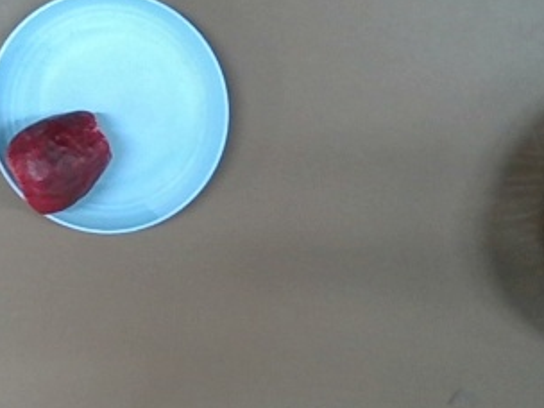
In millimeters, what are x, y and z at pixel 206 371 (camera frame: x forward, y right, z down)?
(642, -61, 155)

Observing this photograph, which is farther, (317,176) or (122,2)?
(317,176)

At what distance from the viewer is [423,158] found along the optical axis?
0.629 metres

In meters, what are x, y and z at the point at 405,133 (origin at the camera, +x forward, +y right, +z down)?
(0.622, 0.112, -0.061)

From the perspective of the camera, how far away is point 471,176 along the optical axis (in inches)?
25.16

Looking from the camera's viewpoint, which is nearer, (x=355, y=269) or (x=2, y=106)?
(x=2, y=106)

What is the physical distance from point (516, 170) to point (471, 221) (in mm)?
57

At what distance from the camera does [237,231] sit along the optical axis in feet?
2.027

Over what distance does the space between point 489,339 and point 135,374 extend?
1.074ft

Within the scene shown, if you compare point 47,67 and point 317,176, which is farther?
point 317,176

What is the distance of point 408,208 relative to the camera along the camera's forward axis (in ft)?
2.090

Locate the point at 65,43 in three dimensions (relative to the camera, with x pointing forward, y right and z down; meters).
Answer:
(0.554, -0.171, -0.133)

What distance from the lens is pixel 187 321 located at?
62.9 cm

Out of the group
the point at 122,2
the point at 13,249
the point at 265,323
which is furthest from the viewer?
the point at 265,323

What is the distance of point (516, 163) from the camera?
642 mm

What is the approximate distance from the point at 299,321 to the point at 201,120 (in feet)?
0.673

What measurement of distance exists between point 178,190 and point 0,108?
0.164 m

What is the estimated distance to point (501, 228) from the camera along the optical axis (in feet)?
2.144

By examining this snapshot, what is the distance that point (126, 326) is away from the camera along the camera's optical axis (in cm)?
62.1

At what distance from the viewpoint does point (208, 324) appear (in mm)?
632

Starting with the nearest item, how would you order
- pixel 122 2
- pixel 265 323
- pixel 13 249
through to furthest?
1. pixel 122 2
2. pixel 13 249
3. pixel 265 323

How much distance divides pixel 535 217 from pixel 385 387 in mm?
204

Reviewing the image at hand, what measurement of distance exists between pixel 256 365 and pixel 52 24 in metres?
0.354
